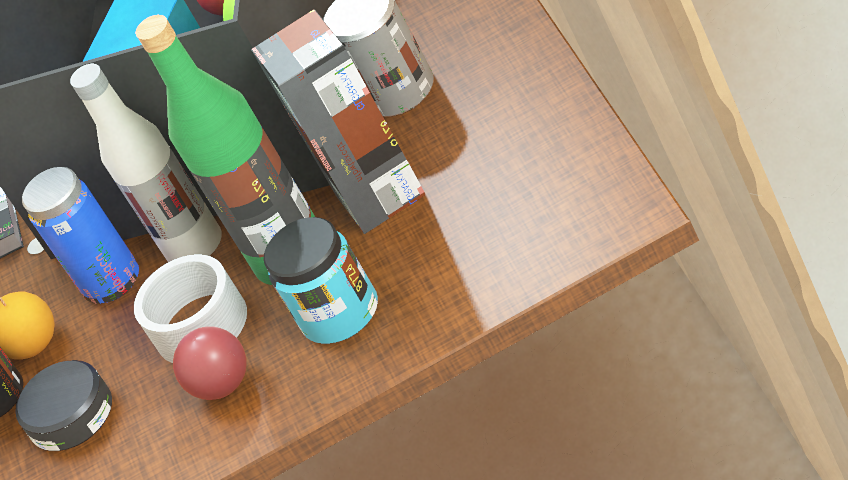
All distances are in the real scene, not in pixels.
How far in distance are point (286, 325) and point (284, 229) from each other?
0.106 metres

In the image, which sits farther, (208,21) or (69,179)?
(208,21)

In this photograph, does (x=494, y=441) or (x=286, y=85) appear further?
(x=494, y=441)

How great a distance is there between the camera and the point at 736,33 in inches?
152.50

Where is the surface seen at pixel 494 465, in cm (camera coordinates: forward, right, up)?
(350.3, 8.7, -28.0)

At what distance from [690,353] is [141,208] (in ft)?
3.513

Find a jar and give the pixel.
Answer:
(80, 235)

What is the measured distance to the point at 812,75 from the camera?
3.760 meters

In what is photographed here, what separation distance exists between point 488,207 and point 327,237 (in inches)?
6.83

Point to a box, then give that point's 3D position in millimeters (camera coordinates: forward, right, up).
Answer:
[338,120], at (2533, -77, 107)

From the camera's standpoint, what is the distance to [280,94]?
2528mm

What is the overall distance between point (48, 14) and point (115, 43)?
12.6 cm

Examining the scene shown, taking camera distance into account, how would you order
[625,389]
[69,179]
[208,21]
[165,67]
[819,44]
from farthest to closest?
[819,44], [625,389], [208,21], [69,179], [165,67]

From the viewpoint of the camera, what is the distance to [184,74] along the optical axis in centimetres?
246.2

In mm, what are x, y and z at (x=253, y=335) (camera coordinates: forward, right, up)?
(2582, -156, -87)

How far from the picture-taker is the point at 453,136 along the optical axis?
266.3cm

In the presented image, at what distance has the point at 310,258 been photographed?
2.475m

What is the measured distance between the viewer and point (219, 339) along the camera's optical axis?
98.68 inches

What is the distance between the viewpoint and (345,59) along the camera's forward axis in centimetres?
250.0
